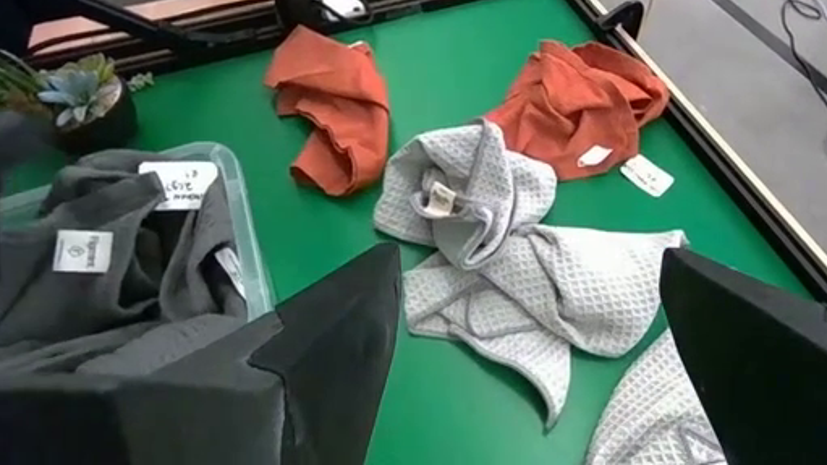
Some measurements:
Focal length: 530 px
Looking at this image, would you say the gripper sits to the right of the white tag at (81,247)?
yes

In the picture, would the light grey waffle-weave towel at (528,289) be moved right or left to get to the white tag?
left

